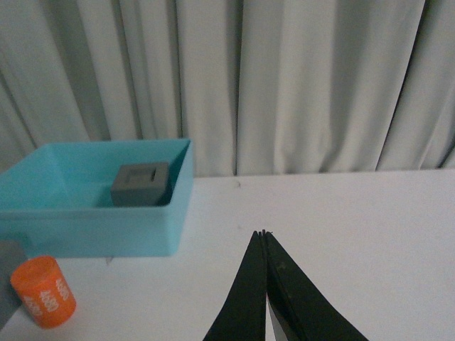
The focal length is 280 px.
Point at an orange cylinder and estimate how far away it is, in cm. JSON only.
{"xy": [38, 282], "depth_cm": 32.2}
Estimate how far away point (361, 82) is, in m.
0.533
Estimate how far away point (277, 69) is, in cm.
51.2
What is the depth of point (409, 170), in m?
0.665
